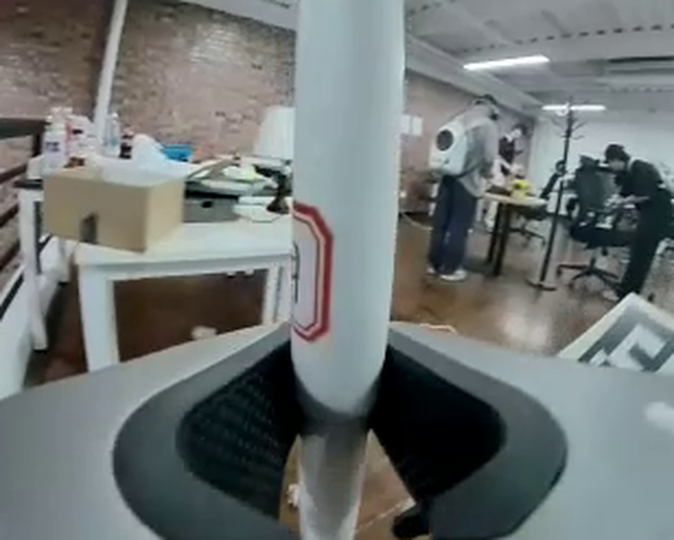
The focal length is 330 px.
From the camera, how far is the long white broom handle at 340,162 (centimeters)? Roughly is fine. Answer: 6 cm
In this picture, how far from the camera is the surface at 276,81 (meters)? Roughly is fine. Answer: 3.42 m
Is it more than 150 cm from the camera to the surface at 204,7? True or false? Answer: true
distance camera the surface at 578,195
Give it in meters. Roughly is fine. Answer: 2.86 m
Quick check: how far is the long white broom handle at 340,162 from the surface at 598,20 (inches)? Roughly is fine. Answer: 202 in
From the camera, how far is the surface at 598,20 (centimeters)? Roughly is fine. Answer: 270 cm
